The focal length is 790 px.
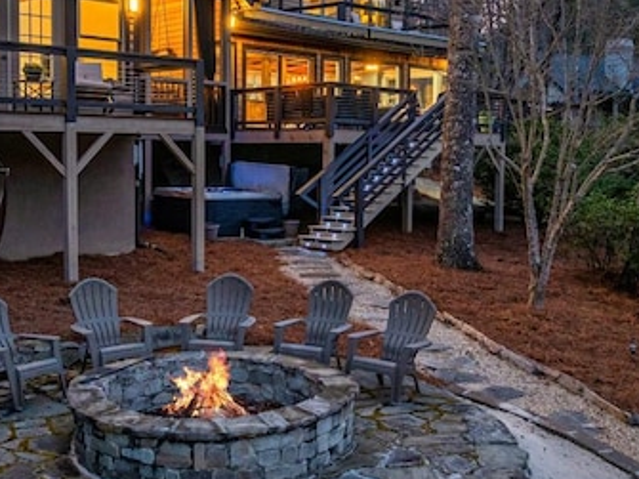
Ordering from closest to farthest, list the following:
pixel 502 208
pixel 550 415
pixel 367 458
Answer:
pixel 367 458 → pixel 550 415 → pixel 502 208

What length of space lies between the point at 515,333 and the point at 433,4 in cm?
1785

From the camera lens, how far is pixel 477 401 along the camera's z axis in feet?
23.5

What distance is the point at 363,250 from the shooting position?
14126mm

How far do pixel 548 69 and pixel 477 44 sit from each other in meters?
2.24

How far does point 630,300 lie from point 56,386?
7.71 m

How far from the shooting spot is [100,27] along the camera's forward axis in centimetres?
1272

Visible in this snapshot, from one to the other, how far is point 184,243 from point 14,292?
14.0 feet

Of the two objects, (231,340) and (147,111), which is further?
(147,111)

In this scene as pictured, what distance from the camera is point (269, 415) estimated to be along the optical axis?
5.40 meters

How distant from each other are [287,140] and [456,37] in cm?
565

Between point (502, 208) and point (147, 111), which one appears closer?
point (147, 111)

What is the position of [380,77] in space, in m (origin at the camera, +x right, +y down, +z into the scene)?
(1.78, -4.73, 22.72)

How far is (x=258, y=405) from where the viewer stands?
670cm

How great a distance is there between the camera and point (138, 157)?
614 inches

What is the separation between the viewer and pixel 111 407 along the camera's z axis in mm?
5519

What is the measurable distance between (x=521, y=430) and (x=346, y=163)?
383 inches

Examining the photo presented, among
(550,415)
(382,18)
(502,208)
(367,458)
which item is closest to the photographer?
(367,458)

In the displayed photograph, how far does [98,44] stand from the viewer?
1271 centimetres

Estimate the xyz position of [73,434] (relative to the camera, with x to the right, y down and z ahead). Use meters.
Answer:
(-1.84, 1.45, 6.00)

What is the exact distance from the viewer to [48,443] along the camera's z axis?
19.3ft

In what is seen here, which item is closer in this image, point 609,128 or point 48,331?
point 48,331

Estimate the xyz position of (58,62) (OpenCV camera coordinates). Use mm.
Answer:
(-3997, -2718, 11986)
